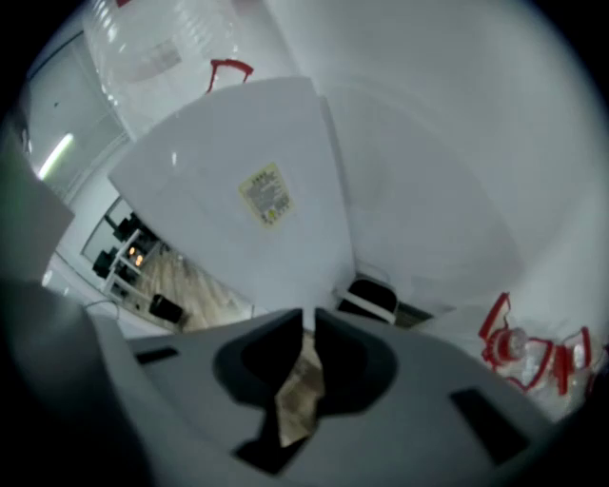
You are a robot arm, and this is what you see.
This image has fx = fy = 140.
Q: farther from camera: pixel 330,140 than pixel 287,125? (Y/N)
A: Y
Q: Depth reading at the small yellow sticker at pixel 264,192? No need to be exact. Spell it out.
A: sixteen centimetres
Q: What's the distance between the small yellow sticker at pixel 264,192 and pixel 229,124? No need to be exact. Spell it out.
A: eight centimetres
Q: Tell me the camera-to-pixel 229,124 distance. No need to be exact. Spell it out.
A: ten centimetres
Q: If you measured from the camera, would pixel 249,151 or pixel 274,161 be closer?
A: pixel 249,151
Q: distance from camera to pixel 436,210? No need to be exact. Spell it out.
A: nineteen centimetres
